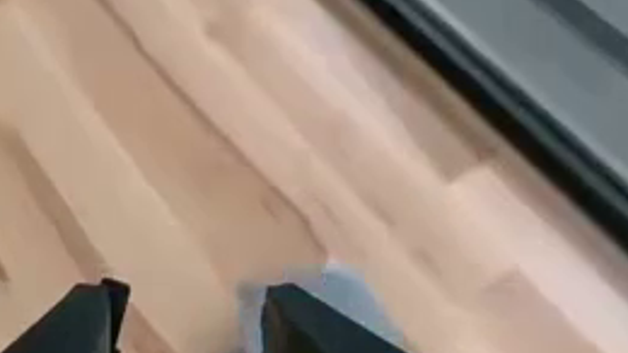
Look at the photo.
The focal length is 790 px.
Question: Could you figure out which of the spot at pixel column 8, row 160 and the spot at pixel column 576, row 44 is farther away?
Answer: The spot at pixel column 576, row 44.

Question: Nearer to camera: the spot at pixel column 556, row 71, or the spot at pixel column 3, row 334?
Answer: The spot at pixel column 3, row 334.

Question: How far from the camera would you say the spot at pixel column 124, row 100 is? In cm, please.
Answer: Approximately 42.7 centimeters.

Question: If I'm looking through this camera, how far away is the spot at pixel column 566, row 327? In cm, please.
Answer: Approximately 41.2 centimeters.

Question: Depth to the spot at pixel column 230, row 272, please. In cm, please.
Answer: Approximately 38.5 centimeters.

Question: The spot at pixel column 8, row 160 from the spot at pixel column 556, row 71, distance? In cm, please.
Answer: Approximately 149.2 centimeters.

Question: How far is the spot at pixel column 576, row 44 to the spot at pixel column 3, row 334? In cm, please.
Answer: Approximately 162.5 centimeters.

Question: Say how far the spot at pixel column 230, row 272 is from the spot at pixel column 124, row 100. In cm, please.
Answer: Approximately 11.7 centimeters.

